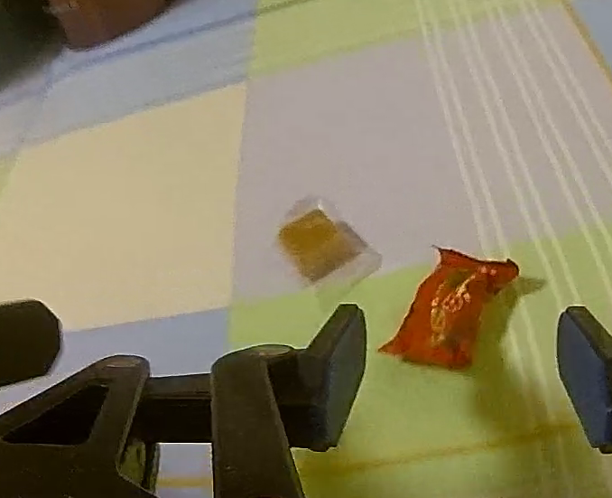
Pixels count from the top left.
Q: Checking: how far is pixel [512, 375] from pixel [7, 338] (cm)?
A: 14.5 cm
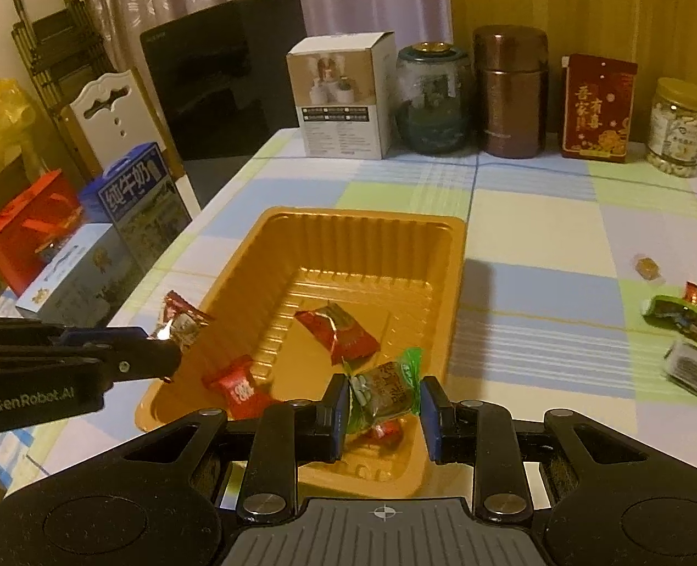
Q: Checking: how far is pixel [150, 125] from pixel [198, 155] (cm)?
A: 59.5 cm
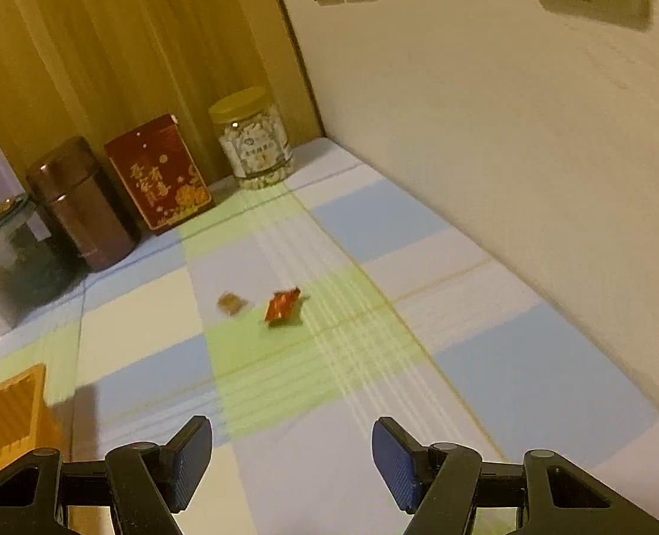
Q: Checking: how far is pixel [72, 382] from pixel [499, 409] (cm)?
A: 44.9 cm
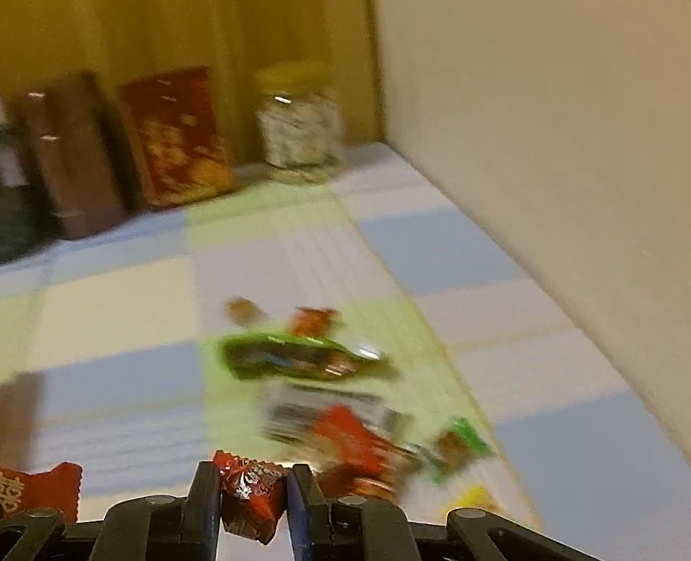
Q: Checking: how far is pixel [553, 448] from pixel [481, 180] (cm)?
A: 30.2 cm
